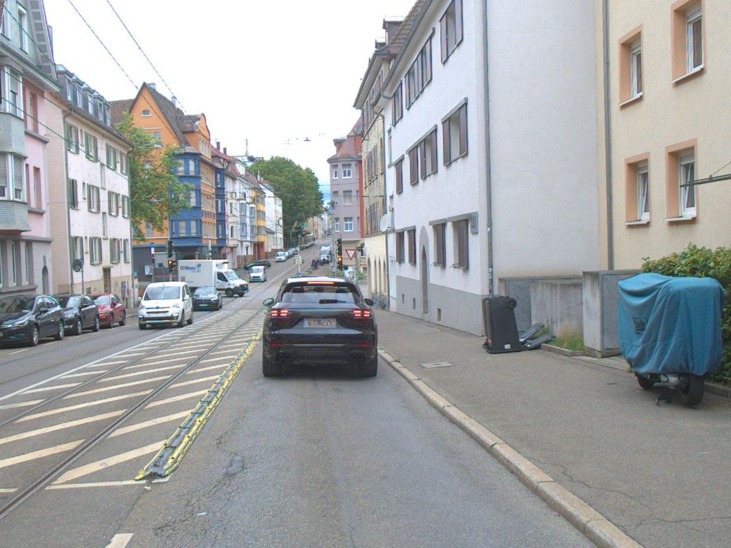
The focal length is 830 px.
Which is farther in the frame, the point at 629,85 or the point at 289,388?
the point at 629,85

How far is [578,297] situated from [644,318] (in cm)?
731

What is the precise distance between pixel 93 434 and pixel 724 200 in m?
11.5

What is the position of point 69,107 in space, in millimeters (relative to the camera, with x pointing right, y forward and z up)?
(-15283, 42388, 8192)

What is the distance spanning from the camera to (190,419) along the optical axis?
979 centimetres

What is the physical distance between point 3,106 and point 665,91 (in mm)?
25729

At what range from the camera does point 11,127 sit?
107ft

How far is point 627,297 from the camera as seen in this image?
1010 centimetres

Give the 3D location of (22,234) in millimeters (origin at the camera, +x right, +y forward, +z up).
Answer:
(-14788, 35343, 1639)

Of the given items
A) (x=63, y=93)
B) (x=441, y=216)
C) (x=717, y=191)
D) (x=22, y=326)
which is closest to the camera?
(x=717, y=191)

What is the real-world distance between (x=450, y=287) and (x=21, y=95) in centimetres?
2063

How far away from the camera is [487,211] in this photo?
68.2ft

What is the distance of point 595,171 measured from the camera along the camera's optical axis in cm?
2096

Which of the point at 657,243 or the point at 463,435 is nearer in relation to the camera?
the point at 463,435

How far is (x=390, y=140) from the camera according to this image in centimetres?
4124

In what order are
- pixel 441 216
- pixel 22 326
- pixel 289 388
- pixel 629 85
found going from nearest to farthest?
1. pixel 289 388
2. pixel 629 85
3. pixel 22 326
4. pixel 441 216

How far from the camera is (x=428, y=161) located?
94.5 ft

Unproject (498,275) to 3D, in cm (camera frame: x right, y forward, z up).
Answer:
(328, 2087, -2)

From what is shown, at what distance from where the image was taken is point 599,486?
6.24m

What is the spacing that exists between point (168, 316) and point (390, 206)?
13525 mm

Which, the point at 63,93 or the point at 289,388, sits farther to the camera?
the point at 63,93

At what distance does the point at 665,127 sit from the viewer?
17295 mm

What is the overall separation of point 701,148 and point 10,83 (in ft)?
88.6
